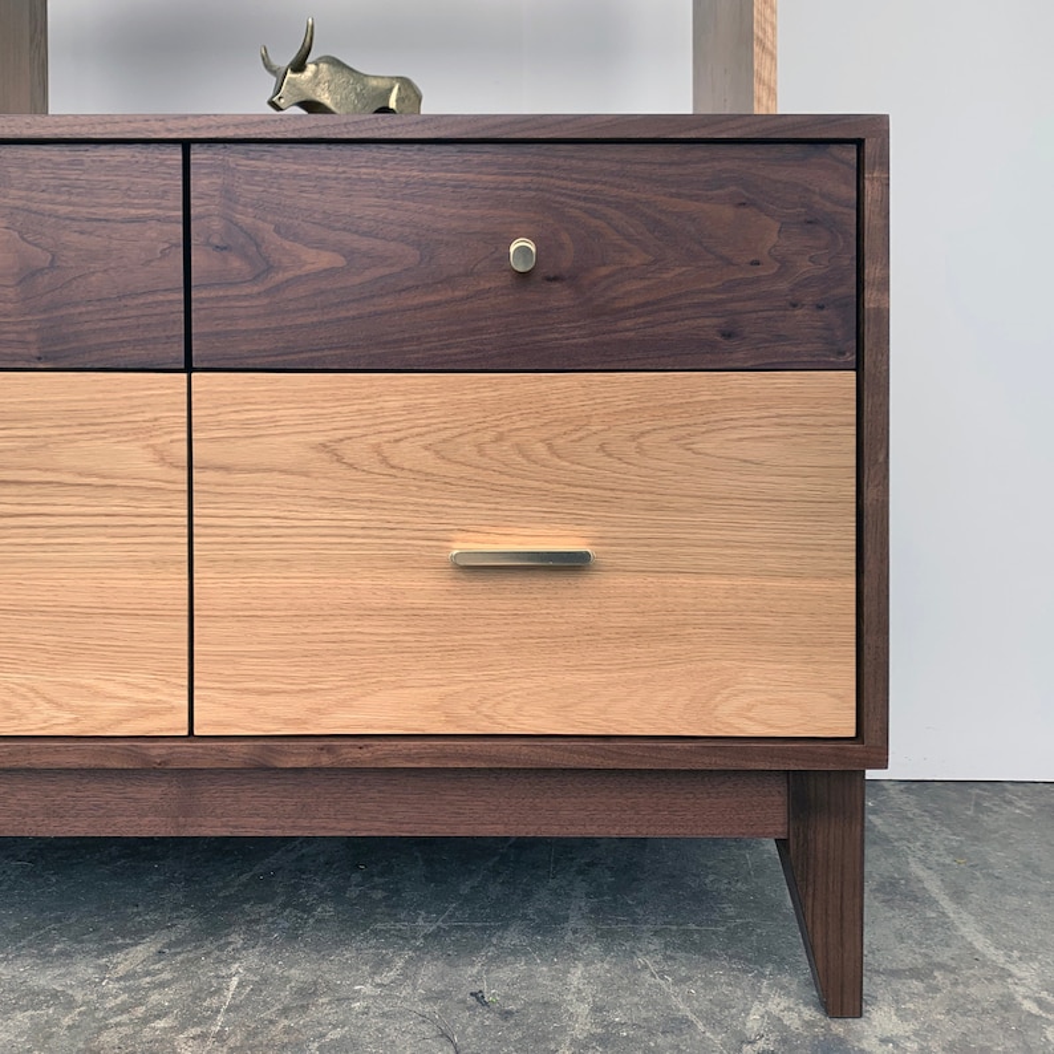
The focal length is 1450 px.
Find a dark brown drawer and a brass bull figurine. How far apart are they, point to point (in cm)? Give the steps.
Dark brown drawer: pixel (584, 227), depth ≈ 117.1 cm
Brass bull figurine: pixel (336, 85), depth ≈ 140.7 cm
Difference across the image ≈ 29.8 cm
Depth difference = 140.7 − 117.1 = 23.6 cm
Distance = √(difference across the image² + depth difference²) = √(29.8² + 23.6²) = 38.0 cm
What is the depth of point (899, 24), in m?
1.71
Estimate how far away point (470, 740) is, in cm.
118.2
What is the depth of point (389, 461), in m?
1.17
